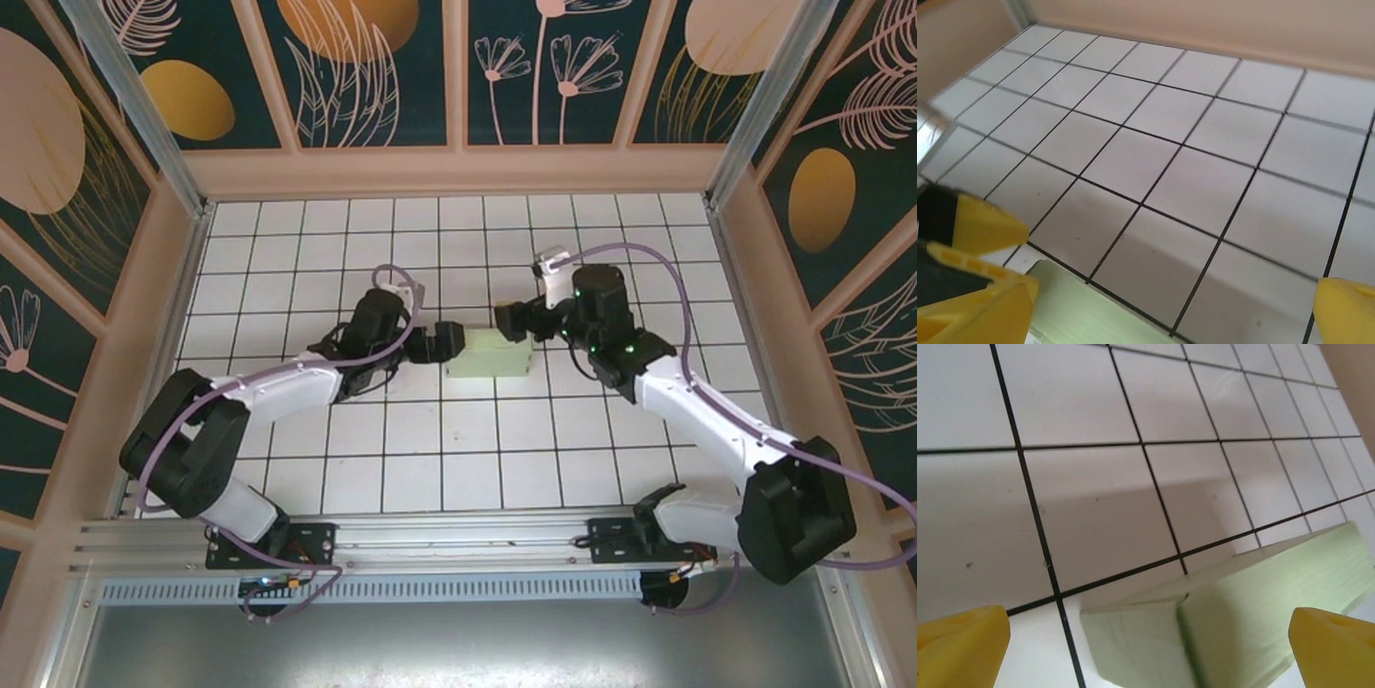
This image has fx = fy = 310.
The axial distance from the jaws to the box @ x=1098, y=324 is 5.9 cm.
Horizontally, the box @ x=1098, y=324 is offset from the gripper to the left.
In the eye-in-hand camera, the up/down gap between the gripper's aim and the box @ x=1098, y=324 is 8.6 cm down.
